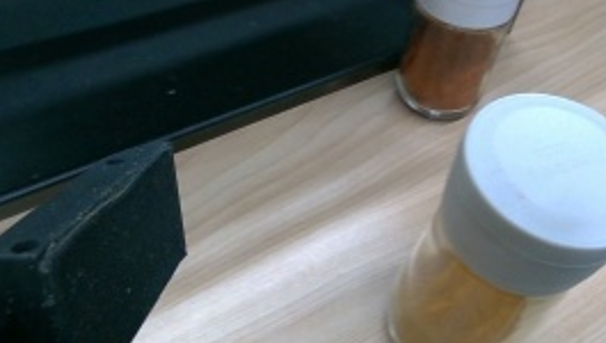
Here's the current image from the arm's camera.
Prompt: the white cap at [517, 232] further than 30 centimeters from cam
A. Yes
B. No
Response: B. No

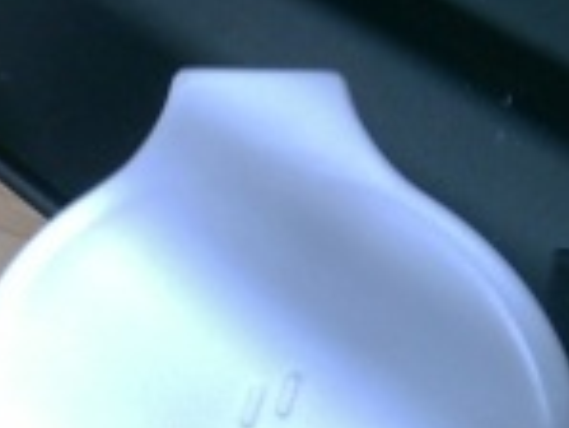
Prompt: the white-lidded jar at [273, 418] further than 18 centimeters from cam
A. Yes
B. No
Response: B. No

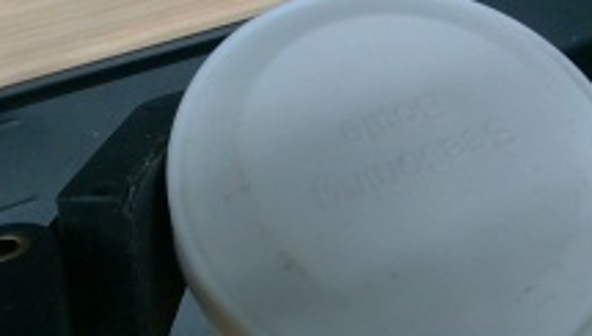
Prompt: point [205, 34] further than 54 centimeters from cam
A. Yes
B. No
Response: B. No

